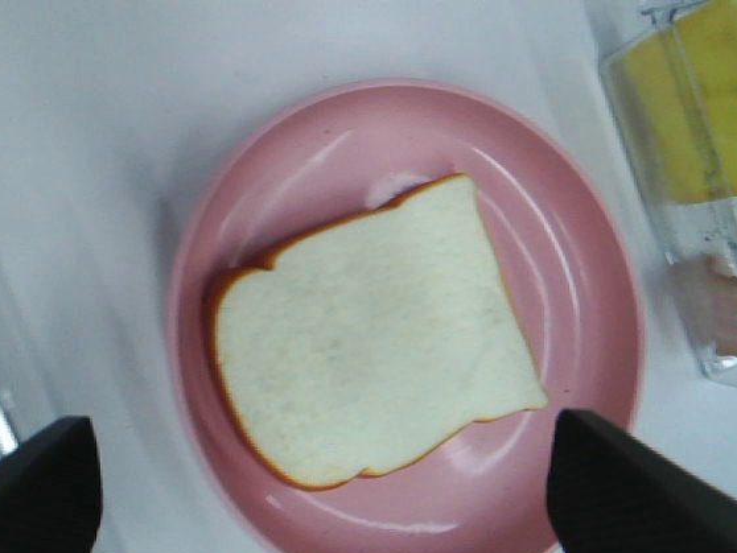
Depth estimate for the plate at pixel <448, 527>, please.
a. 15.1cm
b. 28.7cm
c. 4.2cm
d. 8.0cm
b
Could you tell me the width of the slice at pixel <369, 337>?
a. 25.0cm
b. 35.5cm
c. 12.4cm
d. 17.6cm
c
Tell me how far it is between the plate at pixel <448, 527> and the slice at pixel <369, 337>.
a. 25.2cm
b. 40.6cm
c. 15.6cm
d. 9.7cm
d
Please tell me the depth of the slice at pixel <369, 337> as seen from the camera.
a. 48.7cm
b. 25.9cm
b
